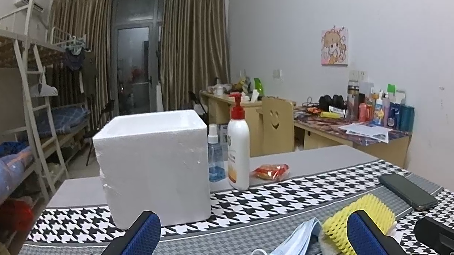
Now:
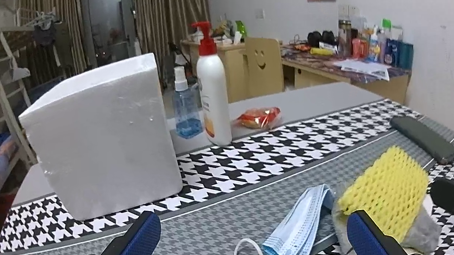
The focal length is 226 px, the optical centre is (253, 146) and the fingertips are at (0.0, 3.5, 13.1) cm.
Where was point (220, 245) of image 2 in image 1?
out of view
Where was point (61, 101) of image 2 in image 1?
[134, 136]
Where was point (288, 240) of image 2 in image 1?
[287, 252]
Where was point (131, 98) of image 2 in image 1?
[187, 145]
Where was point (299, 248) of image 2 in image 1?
out of view
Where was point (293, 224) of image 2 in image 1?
[291, 243]
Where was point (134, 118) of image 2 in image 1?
[187, 160]
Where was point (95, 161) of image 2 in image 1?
[149, 185]
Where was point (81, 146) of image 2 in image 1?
[141, 173]
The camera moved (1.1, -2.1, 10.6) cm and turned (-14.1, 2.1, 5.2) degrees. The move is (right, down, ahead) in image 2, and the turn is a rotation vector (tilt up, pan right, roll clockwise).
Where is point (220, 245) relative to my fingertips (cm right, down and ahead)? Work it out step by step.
Match in image 1: out of view, so can't triangulate
Estimated depth ≈ 21.0 cm
Right of the camera ≈ -3.3 cm
Down from the camera ≈ 10.0 cm
Offset = (right, down, depth) - fingertips = (-3.3, 10.0, 21.0) - (0.0, 3.5, 13.1) = (-3.3, 6.5, 7.9) cm
Between the fingers? no
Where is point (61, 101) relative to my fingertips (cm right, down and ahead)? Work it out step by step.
Match in image 1: (134, 136)
Lens distortion: too large to triangulate
Estimated depth ≈ 15.9 cm
Right of the camera ≈ -18.8 cm
Down from the camera ≈ -4.5 cm
Offset = (right, down, depth) - fingertips = (-18.8, -4.5, 15.9) - (0.0, 3.5, 13.1) = (-18.8, -8.0, 2.8) cm
Between the fingers? no
